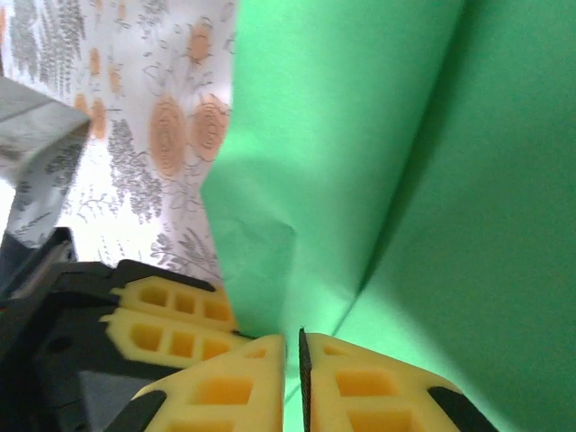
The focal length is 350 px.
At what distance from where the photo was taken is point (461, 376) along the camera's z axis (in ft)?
0.301

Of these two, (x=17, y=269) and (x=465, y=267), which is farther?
(x=17, y=269)

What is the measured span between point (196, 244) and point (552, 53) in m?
0.156

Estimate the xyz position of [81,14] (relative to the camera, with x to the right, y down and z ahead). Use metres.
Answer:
(-0.154, -0.148, 0.256)

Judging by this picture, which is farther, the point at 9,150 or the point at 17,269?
the point at 17,269

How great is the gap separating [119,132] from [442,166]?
21.5cm

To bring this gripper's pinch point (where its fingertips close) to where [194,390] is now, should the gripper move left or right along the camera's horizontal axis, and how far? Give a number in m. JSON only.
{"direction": "left", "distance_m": 0.019}

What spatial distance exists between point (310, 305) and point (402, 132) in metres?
0.063

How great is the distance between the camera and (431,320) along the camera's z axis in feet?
0.315

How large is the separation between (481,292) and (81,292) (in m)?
0.120

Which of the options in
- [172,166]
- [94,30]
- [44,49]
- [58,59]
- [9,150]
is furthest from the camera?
[44,49]

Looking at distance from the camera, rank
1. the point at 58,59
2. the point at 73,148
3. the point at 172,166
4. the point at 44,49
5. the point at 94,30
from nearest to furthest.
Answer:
1. the point at 73,148
2. the point at 172,166
3. the point at 94,30
4. the point at 58,59
5. the point at 44,49

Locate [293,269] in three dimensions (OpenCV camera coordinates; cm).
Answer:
(0.1, 1.8, 11.6)

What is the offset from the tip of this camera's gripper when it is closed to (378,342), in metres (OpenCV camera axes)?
(0.026, 0.004, 0.016)

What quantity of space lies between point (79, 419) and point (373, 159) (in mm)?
115

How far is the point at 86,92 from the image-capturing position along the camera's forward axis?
0.883 ft

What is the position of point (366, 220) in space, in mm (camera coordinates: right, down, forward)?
(22, 1, 102)

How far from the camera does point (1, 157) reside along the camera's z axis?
71 mm

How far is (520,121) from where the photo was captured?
2.98 inches

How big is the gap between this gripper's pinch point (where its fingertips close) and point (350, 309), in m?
0.029

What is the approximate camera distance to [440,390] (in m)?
0.062

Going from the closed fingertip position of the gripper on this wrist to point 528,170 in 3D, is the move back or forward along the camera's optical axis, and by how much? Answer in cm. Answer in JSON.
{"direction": "back", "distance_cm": 1.8}

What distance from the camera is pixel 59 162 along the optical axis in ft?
0.306

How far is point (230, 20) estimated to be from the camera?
139 millimetres

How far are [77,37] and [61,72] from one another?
57 mm

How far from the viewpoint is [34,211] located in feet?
0.325
